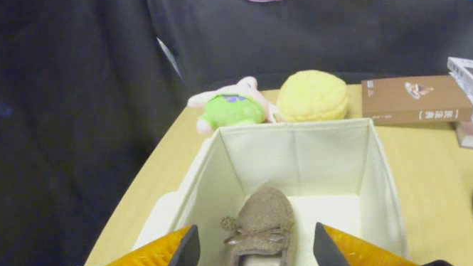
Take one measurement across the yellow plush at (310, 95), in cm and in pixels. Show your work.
Physical size ~ 14.6 cm
Edge pixels: (278, 97), (346, 93)
Apparent size = sqrt((346 - 278)**2 + (97 - 93)**2) = 68 px
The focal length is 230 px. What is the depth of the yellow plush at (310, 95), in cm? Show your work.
Distance from the camera = focal length * physical size / apparent size = 230 * 14.6 / 68 = 49.4 cm
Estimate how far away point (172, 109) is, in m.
0.79
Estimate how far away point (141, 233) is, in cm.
34.8
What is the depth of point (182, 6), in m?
0.68
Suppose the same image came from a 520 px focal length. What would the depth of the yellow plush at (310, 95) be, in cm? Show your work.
Distance from the camera = focal length * physical size / apparent size = 520 * 14.6 / 68 = 111.6 cm
